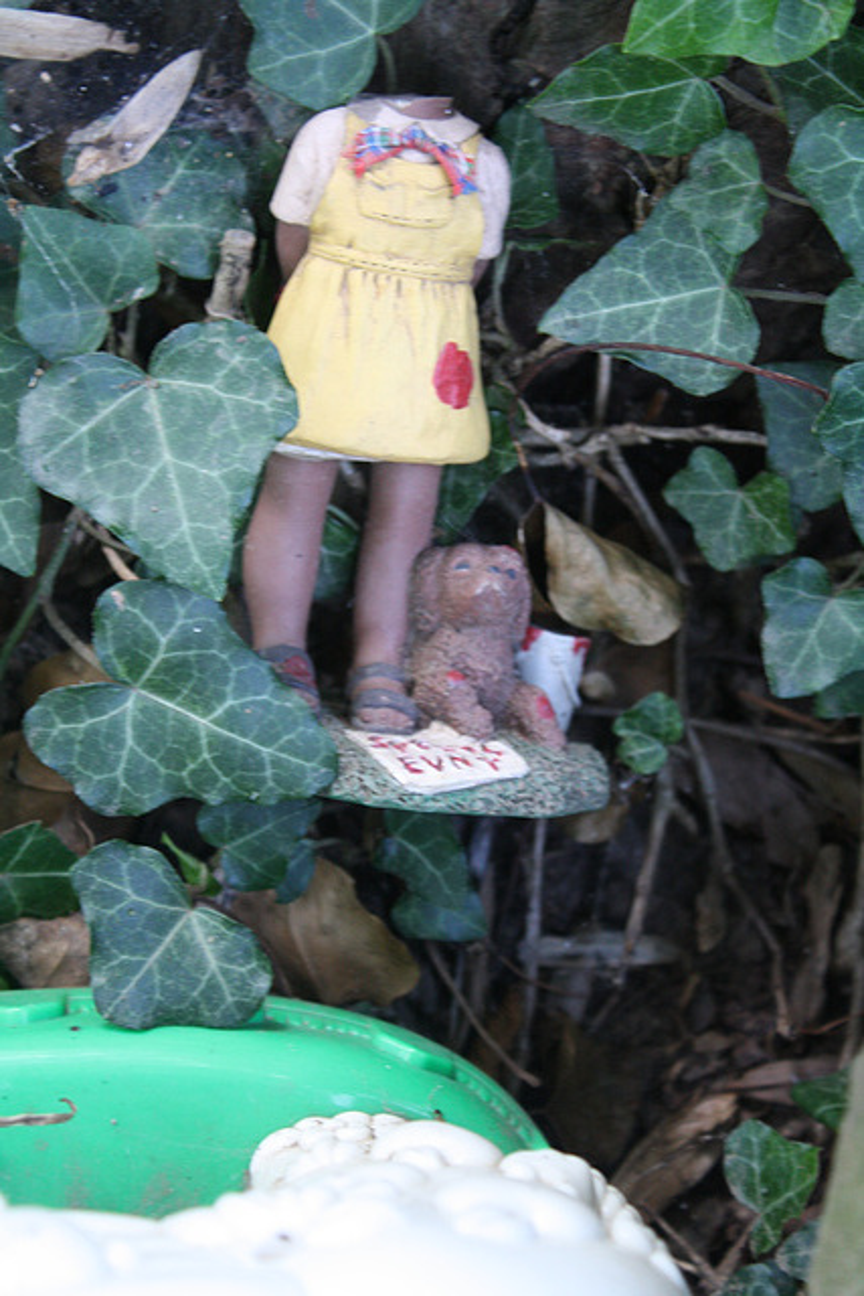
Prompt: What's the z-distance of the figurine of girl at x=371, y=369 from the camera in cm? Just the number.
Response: 39.7

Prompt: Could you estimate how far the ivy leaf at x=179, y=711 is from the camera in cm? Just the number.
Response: 39.9

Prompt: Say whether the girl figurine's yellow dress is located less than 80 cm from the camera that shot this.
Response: Yep

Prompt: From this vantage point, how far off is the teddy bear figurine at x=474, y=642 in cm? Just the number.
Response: 42.5

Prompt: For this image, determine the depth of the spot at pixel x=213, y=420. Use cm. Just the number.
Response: 38.2

